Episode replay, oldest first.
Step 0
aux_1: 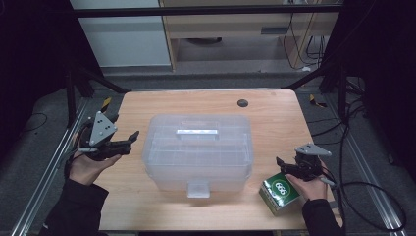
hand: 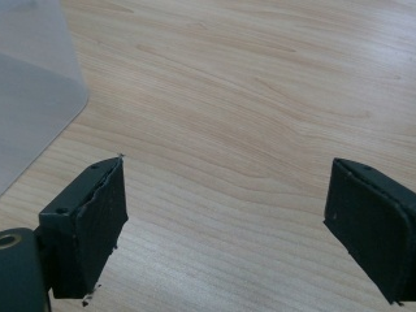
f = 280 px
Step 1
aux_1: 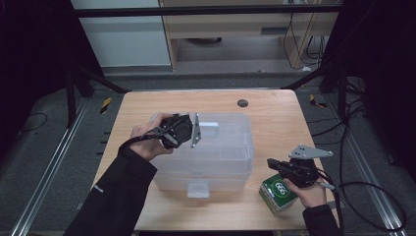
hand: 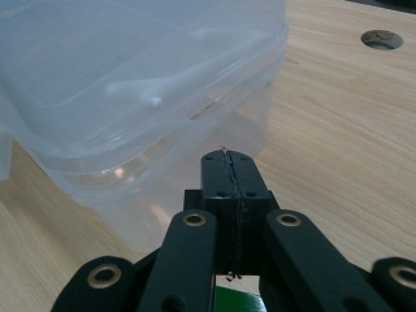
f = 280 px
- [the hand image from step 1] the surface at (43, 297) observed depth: 8.1in
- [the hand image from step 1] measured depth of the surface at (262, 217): 3.2in
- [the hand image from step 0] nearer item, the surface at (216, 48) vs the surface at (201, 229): the surface at (201, 229)
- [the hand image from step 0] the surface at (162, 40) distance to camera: 10.8in
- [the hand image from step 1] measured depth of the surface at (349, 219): 9.0in
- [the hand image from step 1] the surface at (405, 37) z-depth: 14.8in
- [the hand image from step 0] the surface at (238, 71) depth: 10.0in
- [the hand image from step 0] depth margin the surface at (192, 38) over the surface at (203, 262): 4.9in
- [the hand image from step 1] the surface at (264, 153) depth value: 10.9in
